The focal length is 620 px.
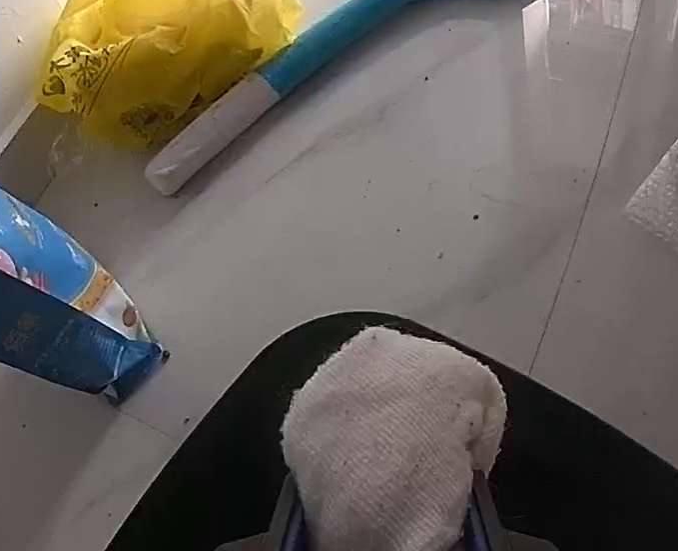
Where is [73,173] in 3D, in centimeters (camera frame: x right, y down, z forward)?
(-38.1, -15.1, 81.5)

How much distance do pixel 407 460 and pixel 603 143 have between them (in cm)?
58.8

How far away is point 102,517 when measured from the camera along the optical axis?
542 mm

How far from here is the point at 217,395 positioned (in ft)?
1.887

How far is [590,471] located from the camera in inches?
7.91

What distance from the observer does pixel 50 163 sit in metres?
0.781

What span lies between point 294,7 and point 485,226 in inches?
16.06

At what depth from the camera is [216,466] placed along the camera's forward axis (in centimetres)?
24.1

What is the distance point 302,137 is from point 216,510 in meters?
0.542

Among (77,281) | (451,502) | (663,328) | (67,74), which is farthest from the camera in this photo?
(67,74)

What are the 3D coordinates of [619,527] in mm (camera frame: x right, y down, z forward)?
(104, 93, 198)

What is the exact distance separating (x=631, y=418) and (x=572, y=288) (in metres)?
0.132

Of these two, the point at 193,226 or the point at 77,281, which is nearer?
the point at 77,281

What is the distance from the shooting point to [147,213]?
2.382 feet

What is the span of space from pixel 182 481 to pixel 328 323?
88mm

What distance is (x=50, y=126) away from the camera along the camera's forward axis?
779 millimetres

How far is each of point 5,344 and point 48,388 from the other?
187mm

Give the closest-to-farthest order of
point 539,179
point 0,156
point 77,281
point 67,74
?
1. point 77,281
2. point 539,179
3. point 67,74
4. point 0,156

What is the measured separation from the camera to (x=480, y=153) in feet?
2.078

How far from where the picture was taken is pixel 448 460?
4.16 inches

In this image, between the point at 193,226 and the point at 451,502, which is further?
the point at 193,226

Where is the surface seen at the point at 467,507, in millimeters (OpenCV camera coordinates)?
(23, 41, 103)
